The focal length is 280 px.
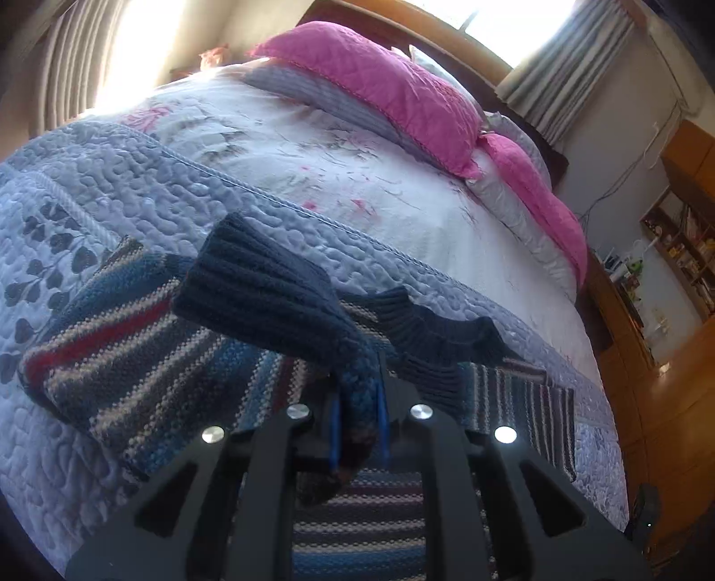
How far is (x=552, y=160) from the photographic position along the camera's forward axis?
3.962 ft

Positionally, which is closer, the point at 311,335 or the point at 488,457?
the point at 488,457

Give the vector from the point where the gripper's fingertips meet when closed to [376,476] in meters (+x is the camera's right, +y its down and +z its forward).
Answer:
(0.014, 0.106, 0.049)

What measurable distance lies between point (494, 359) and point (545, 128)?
1.592m

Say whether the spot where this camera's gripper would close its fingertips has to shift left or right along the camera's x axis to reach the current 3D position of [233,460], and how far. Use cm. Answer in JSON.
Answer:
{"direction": "left", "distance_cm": 3.5}

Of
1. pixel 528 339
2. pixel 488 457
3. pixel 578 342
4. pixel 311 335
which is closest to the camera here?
pixel 488 457

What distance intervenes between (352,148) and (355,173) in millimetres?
141

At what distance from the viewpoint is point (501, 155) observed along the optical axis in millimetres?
615

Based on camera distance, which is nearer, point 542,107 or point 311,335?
point 311,335

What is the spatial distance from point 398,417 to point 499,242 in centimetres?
64.4

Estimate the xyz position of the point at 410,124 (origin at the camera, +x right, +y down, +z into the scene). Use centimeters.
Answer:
(12.9, -42.8, 58.8)

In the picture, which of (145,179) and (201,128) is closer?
(145,179)

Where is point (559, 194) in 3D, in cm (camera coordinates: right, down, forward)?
(137.0, -68.8, 141.3)

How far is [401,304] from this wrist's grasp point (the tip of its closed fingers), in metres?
0.177

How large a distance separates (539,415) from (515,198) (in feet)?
2.119

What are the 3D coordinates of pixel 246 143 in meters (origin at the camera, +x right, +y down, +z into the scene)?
(-0.165, -0.221, 0.333)

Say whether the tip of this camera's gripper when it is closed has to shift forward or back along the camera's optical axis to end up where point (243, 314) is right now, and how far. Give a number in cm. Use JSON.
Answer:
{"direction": "back", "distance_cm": 3.8}

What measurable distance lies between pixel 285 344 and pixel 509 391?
1.016 feet

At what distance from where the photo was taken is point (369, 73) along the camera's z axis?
0.507 m

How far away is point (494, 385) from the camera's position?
0.942 feet

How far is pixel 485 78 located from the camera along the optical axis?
101.2 centimetres

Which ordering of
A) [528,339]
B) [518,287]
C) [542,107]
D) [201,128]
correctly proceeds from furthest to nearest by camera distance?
[542,107] → [518,287] → [528,339] → [201,128]

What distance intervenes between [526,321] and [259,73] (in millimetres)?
826

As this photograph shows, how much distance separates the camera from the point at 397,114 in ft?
1.873

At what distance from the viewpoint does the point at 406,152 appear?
632mm

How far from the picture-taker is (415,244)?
0.383 meters

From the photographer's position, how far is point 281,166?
0.345 metres
